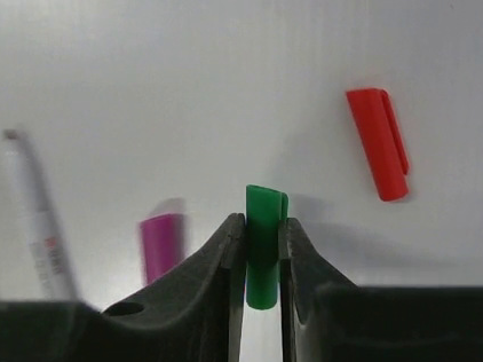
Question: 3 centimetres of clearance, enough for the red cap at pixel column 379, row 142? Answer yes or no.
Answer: Yes.

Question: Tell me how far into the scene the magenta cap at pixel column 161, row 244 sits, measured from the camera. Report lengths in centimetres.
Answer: 16.8

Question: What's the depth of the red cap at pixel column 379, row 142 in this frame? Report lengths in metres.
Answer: 0.159

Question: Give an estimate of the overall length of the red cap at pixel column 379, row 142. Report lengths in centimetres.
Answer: 4.1

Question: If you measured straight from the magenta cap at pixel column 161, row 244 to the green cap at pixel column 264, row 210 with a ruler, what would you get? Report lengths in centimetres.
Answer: 5.0

